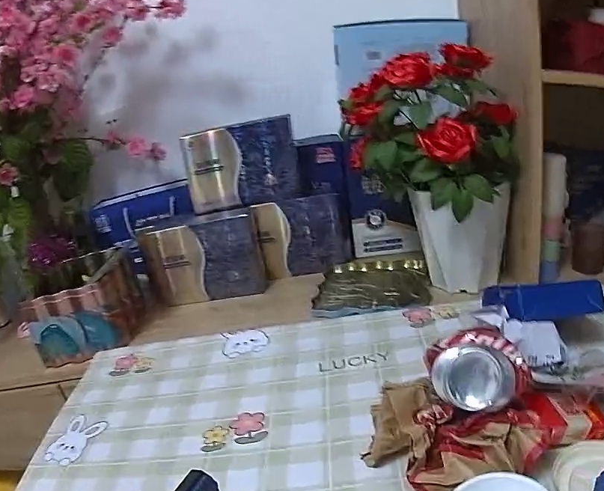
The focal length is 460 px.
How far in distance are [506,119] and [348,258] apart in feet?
1.442

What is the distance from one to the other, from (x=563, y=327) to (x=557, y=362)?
0.139 m

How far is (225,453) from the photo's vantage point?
0.453m

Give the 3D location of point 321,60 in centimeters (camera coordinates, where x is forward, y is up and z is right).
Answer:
(96.7, 41.2, 2.5)

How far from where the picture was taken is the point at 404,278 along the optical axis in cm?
86.2

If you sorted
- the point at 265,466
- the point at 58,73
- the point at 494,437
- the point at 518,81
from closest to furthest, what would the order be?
the point at 494,437
the point at 265,466
the point at 58,73
the point at 518,81

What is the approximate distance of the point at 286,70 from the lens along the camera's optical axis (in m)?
0.980

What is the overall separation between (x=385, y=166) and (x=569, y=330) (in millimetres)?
350

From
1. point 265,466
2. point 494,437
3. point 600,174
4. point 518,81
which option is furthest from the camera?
point 600,174

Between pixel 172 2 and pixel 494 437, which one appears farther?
pixel 172 2

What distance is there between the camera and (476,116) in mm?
693

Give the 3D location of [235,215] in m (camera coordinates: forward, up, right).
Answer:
(0.872, 0.060, -0.127)

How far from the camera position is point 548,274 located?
2.437ft

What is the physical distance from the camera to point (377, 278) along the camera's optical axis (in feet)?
2.894

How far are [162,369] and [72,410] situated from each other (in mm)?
154

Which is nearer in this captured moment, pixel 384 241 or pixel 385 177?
pixel 385 177

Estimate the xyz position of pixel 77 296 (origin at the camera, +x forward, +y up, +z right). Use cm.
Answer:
(75.6, -6.9, -40.6)

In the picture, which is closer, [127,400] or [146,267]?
[127,400]

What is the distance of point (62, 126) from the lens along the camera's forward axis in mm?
909

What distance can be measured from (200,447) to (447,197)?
46.0 cm

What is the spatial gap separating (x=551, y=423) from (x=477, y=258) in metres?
0.408

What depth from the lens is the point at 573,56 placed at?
77.6cm

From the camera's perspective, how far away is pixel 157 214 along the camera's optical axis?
992 millimetres
